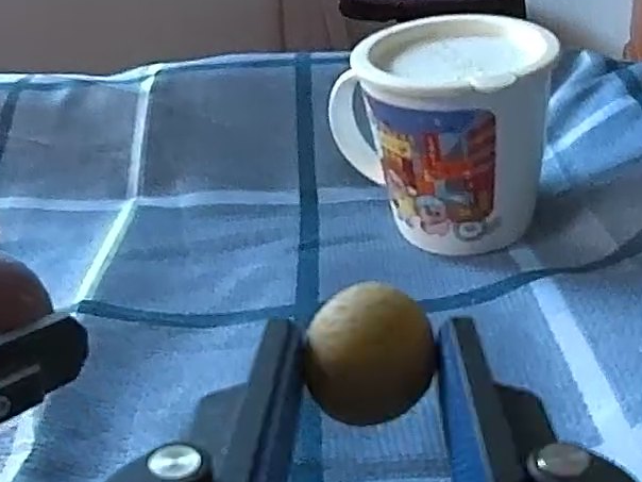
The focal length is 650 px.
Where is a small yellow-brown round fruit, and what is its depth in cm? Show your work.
Pixel: (370, 352)
Endpoints: (337, 292), (399, 416)
Size in pixels = √((399 − 337)² + (416 − 292)²) = 139 px
Actual size ≈ 2.6 cm
Distance from the camera = focal length × actual size / size in pixels = 650 × 2.6 / 139 = 12.2 cm
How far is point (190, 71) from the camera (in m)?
0.41
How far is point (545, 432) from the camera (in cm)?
8.8
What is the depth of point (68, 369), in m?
0.15
